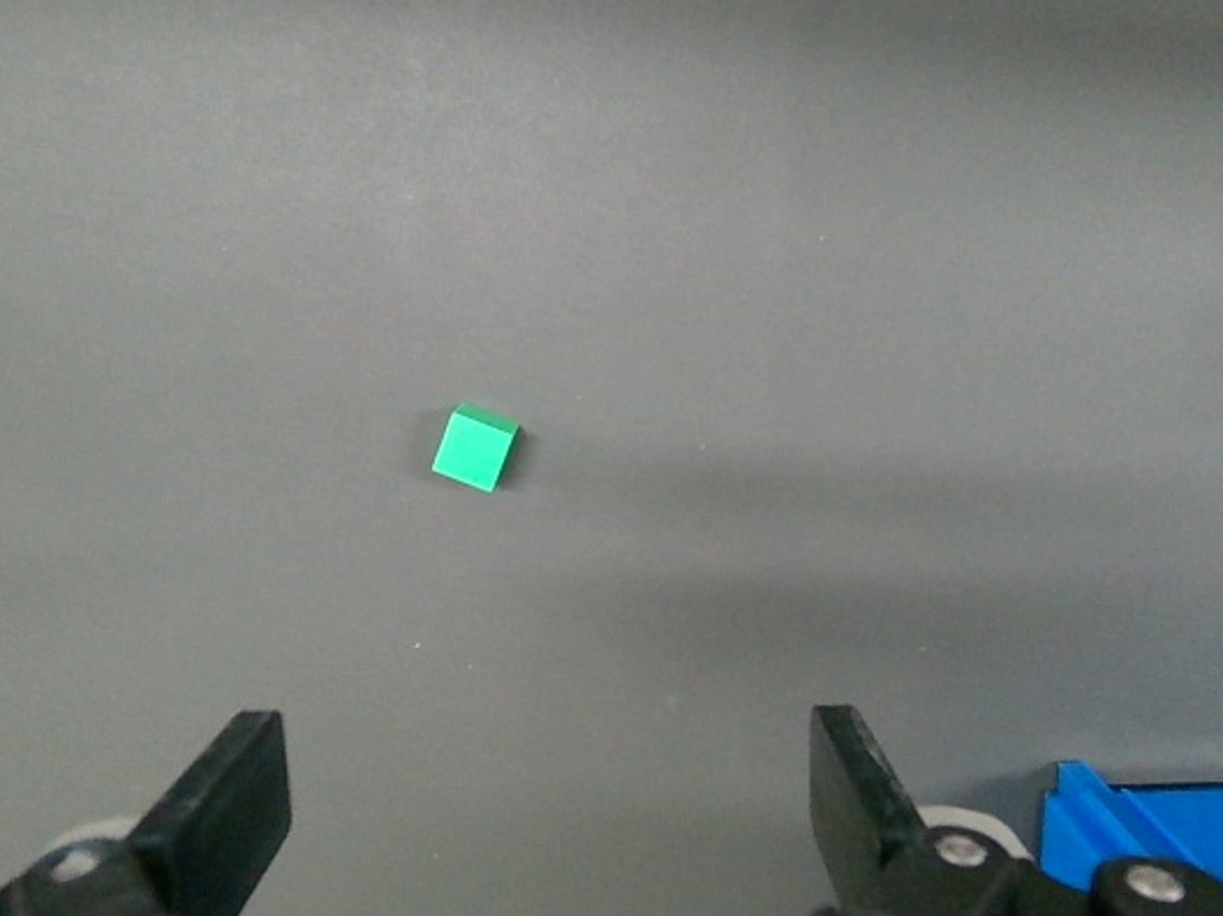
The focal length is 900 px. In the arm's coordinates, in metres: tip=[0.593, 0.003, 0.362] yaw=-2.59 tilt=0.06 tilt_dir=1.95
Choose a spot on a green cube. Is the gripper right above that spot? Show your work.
Green cube: at (475, 447)
Going straight down, the gripper lands at: (597, 444)
Error right in the image ≈ -0.066 m
Error up in the image ≈ 0.005 m
Image right, in the arm's axes = (cos(yaw), sin(yaw)) = (cos(-2.59), sin(-2.59)) = (-0.852, -0.524)
Image up, in the arm's axes = (-sin(yaw), cos(yaw)) = (0.524, -0.852)
Move = error right · image right + error up · image up = -0.066 · (-0.852, -0.524) + 0.005 · (0.524, -0.852) = (0.059, 0.030) m
Goal = tip + move = (0.593, 0.003) + (0.059, 0.030) = (0.652, 0.033) m
Distance to move = √(0.059² + 0.030²) = 0.066 m
Lined up (within 0.02 m)? 0.066 ≥ 0.02, so no
